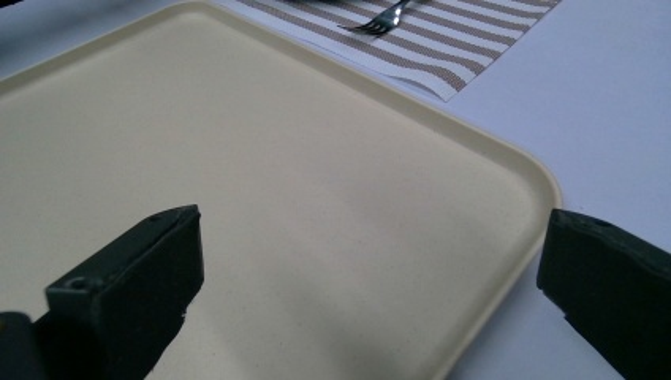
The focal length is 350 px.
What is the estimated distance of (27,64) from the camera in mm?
319

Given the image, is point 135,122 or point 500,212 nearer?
point 500,212

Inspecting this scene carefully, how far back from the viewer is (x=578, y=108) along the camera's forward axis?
0.687 feet

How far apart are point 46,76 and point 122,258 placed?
32.9cm

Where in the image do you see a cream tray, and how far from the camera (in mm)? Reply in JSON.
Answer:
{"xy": [507, 149], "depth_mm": 180}

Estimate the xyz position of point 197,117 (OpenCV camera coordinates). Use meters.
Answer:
(-0.096, -0.050, 0.240)

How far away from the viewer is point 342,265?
16.1 centimetres

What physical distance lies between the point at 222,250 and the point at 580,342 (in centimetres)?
15.9

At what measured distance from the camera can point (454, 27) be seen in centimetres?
28.0

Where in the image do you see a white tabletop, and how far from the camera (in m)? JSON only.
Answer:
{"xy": [608, 111], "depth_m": 0.205}

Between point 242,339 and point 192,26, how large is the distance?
0.984 feet

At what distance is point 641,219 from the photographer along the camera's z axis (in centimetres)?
16.1

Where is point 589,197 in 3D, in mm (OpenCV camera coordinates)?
(127, 4, 171)

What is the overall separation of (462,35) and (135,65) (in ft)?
0.899

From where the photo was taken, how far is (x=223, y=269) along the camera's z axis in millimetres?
167

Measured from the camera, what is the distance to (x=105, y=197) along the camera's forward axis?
0.205 m

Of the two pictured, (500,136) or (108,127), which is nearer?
(500,136)

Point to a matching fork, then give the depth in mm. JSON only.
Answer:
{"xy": [382, 22], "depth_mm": 292}

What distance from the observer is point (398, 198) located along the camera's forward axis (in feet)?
0.589

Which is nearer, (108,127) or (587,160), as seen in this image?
(587,160)
